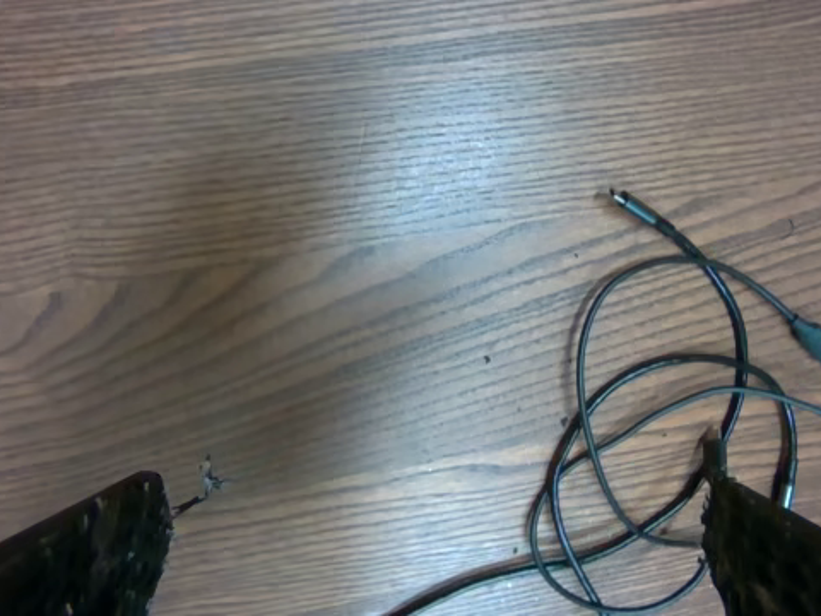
> how far in front of the tool tip is the small connector at (816,341), along the approach
Use mm. No need to be exact. Leave out the unit.
204
